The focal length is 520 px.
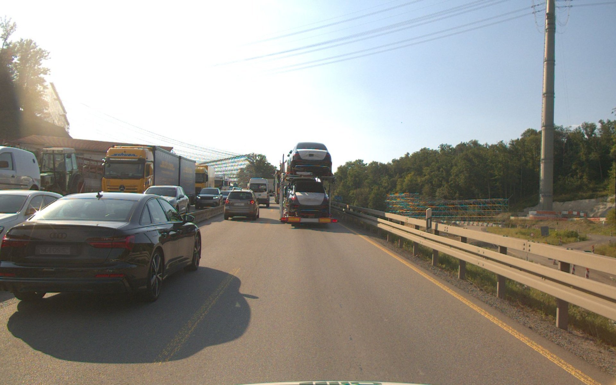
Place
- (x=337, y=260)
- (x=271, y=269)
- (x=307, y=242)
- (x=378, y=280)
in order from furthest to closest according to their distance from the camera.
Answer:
(x=307, y=242), (x=337, y=260), (x=271, y=269), (x=378, y=280)

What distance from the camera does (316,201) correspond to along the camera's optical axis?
2254 centimetres

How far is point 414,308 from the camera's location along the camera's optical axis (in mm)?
7005

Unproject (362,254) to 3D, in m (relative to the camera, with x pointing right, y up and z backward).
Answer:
(1.26, -1.57, -13.10)

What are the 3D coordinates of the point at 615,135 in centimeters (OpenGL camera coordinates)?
(4354, 743, -7452)

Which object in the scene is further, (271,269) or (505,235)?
(271,269)

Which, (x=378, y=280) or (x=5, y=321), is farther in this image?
(x=378, y=280)

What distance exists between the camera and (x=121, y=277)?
18.1 ft

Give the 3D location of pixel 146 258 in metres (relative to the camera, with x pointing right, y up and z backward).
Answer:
(-2.15, -0.85, -6.68)

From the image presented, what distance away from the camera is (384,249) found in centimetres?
1436

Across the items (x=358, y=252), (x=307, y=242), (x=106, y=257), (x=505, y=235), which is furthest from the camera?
(x=307, y=242)

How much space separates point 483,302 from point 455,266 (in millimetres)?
5226

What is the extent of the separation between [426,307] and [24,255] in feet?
16.2

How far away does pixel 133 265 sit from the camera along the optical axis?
6.04m

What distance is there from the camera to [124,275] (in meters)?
5.70

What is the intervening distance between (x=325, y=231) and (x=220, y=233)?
466cm

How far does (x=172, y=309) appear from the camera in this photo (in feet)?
21.7

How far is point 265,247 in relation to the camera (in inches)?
561

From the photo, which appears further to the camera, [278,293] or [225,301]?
[278,293]

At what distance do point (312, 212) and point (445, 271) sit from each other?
13.6 m

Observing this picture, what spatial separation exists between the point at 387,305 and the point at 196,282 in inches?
137

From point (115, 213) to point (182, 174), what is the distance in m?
35.4

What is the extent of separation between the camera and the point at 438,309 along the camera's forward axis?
7.01 meters
